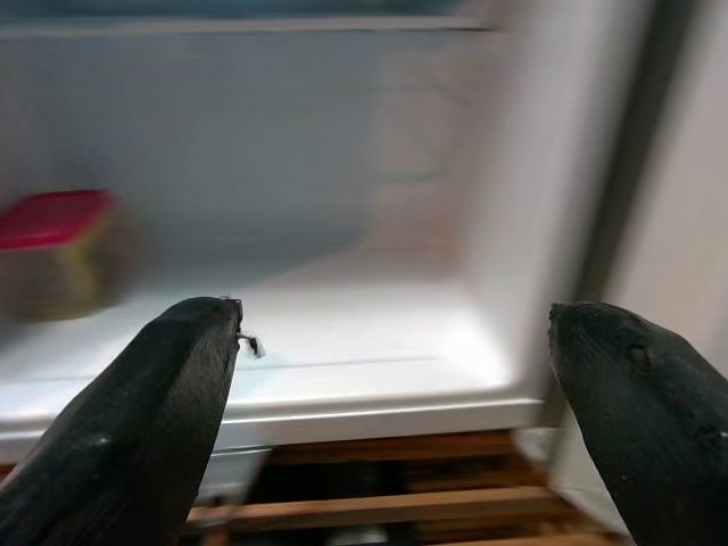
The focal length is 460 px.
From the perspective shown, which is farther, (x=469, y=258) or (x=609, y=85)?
(x=469, y=258)

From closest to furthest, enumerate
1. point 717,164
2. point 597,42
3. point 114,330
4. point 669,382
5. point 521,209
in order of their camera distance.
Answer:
point 669,382
point 717,164
point 597,42
point 521,209
point 114,330

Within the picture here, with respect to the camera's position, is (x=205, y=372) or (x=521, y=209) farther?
(x=521, y=209)

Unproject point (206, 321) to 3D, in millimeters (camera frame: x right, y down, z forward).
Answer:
(-28, 9, 81)

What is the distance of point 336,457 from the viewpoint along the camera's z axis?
272 millimetres

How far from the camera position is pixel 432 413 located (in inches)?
10.38

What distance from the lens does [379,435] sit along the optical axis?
265 mm

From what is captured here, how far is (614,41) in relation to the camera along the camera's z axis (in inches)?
6.68

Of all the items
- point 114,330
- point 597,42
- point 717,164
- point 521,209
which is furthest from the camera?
point 114,330

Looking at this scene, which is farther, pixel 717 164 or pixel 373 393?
pixel 373 393

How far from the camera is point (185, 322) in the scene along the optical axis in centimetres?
7.8

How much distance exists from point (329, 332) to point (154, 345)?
0.803 feet

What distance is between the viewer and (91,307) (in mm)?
333

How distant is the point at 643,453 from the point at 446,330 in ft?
0.790

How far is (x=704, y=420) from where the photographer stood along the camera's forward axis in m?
0.059

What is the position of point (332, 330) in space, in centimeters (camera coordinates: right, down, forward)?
(-2.1, 4.1, 31.6)

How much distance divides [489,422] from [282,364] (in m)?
0.130

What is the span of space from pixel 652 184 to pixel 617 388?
0.116 metres

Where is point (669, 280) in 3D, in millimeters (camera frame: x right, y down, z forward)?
(106, 3, 157)

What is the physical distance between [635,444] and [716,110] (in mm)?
117

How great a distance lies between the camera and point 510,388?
0.265m

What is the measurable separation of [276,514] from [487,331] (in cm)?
15.9

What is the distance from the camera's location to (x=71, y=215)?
32.8cm
